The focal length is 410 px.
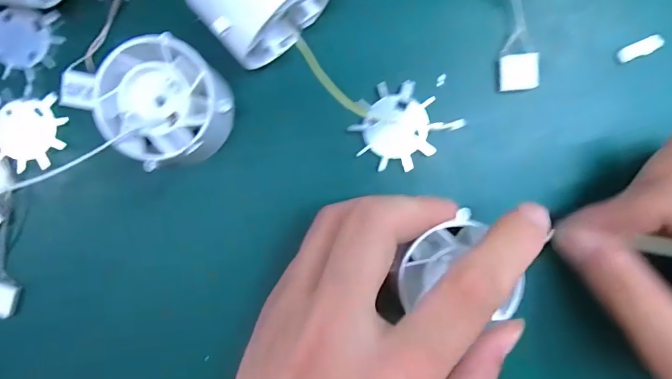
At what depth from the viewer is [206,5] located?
0.17 meters

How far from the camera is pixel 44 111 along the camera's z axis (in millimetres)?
194

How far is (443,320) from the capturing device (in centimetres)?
13.9

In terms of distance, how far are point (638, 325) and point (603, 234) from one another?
0.121 feet

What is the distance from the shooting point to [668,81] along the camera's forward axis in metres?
0.22

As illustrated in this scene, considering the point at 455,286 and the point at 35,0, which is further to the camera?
the point at 35,0

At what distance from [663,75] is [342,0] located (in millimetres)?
168

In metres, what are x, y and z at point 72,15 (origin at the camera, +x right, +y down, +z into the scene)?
(-0.127, -0.084, 0.196)

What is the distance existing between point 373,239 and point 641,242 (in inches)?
4.32

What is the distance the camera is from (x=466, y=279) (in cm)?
14.0

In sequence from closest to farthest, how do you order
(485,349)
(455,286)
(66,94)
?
(455,286)
(485,349)
(66,94)

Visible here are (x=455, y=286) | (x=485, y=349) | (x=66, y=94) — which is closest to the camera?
(x=455, y=286)

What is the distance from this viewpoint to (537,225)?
0.514ft

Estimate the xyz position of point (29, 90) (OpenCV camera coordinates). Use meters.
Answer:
(-0.150, -0.048, 0.195)

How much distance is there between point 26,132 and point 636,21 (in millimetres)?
313

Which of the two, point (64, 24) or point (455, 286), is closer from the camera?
point (455, 286)

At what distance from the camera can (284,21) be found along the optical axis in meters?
0.19

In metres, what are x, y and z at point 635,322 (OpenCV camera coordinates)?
(0.118, 0.053, 0.170)

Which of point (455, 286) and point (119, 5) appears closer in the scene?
point (455, 286)

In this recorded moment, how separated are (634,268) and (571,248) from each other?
0.91 inches

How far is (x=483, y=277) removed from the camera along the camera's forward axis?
14.0 centimetres

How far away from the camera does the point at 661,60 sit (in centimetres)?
22.5

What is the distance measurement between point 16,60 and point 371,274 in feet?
0.65
